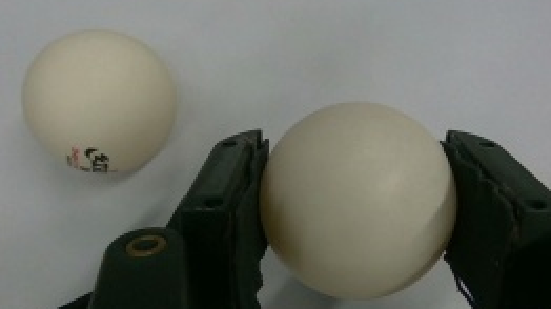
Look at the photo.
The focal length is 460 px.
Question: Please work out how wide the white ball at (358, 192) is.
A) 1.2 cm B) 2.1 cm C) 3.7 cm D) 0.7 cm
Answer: C

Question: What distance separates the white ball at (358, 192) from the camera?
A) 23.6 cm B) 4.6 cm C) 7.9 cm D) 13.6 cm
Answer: C

